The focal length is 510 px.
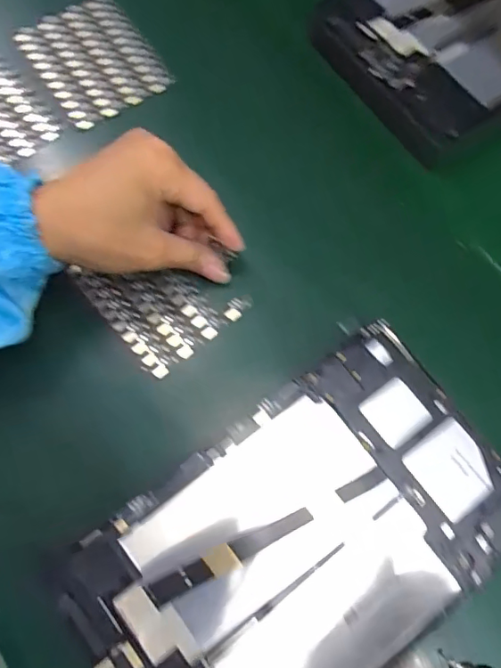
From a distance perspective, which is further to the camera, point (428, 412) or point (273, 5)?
point (273, 5)

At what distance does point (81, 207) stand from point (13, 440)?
0.499 feet

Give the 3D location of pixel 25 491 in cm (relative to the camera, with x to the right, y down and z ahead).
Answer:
(-13.5, 9.7, 31.0)

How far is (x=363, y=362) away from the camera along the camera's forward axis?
0.301 m

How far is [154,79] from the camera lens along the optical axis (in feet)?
1.284

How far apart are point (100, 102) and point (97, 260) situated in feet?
0.523

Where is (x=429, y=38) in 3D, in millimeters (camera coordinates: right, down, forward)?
(134, -217, 395)

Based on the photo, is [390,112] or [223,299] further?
[390,112]

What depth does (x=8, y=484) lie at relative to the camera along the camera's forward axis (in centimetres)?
31.0

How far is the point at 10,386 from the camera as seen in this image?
0.335 metres

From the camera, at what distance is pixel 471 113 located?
0.370 metres

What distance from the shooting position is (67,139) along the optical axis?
381 mm

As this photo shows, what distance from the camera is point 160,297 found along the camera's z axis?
0.343 metres

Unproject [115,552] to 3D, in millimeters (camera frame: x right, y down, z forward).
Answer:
(-71, 117, 267)

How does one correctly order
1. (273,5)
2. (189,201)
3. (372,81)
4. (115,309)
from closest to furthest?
(189,201) < (115,309) < (372,81) < (273,5)

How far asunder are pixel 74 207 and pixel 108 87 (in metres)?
0.164

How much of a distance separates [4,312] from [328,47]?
0.293 metres

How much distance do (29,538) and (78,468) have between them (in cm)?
5.0

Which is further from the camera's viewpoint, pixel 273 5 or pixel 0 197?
pixel 273 5

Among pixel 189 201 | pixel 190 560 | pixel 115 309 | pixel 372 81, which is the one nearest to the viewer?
pixel 190 560

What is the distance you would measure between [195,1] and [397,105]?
22.8 cm

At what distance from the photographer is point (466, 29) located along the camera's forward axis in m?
0.405

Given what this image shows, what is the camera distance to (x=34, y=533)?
30.7 centimetres
